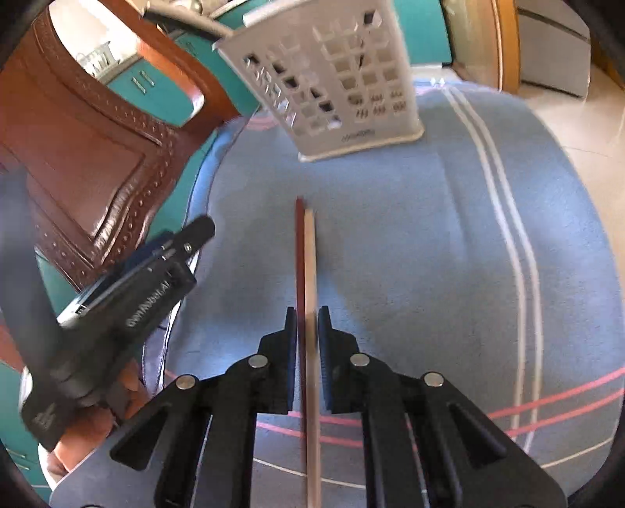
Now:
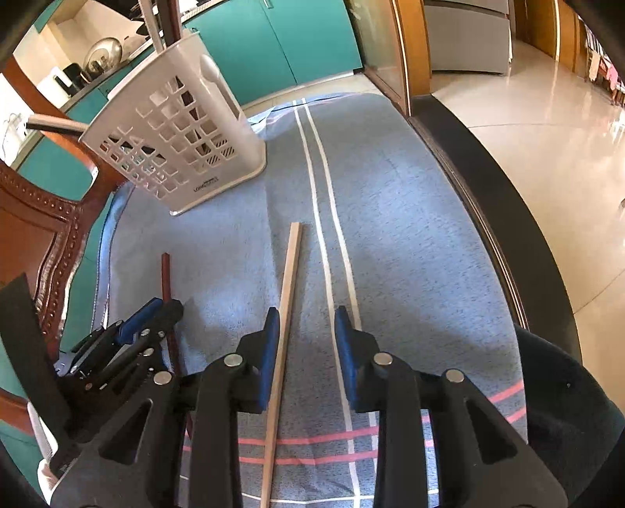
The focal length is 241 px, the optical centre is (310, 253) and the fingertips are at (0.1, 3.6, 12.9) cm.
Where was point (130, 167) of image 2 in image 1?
[277, 92]
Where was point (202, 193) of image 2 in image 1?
[351, 144]
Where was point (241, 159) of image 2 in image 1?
[408, 118]
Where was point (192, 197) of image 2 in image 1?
[336, 146]
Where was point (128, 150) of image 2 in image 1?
[278, 73]
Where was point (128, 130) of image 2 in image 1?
[292, 49]
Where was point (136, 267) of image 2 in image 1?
[250, 209]
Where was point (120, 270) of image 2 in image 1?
[224, 210]
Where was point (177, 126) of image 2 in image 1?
[357, 62]
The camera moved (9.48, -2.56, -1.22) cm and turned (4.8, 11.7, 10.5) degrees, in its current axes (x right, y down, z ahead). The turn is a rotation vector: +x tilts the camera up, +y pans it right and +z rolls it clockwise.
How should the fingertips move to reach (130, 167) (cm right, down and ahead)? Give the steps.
In image 1: (277, 92)
Lens distortion: too large to triangulate
Depth by eye ≈ 18.4 cm
Right of the camera ≈ -18.5 cm
Down from the camera ≈ -8.8 cm
From the fingertips = (right, down, depth) - fingertips = (-18.5, -8.8, 18.4) - (0.1, 3.6, 12.9) = (-18.6, -12.4, 5.5) cm
Between the fingers? no
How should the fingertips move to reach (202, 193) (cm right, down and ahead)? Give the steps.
In image 1: (351, 144)
Lens distortion: too large to triangulate
Depth by eye ≈ 24.2 cm
Right of the camera ≈ -11.9 cm
Down from the camera ≈ -6.6 cm
From the fingertips = (right, down, depth) - fingertips = (-11.9, -6.6, 24.2) - (0.1, 3.6, 12.9) = (-12.0, -10.2, 11.3) cm
Between the fingers? no
